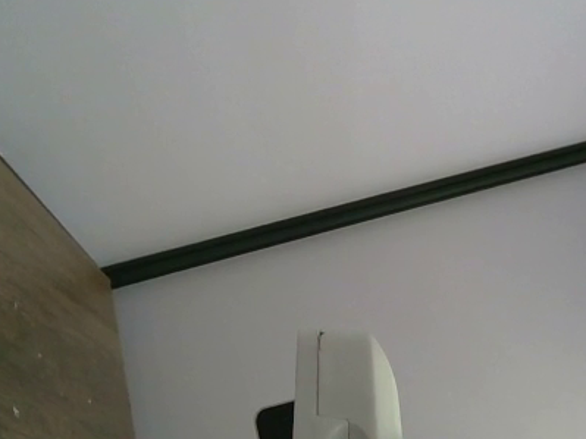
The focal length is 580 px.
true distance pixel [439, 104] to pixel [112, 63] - 44 centimetres.
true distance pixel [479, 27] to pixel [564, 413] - 56 centimetres.
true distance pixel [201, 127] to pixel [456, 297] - 47 centimetres.
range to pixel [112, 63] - 61 centimetres.
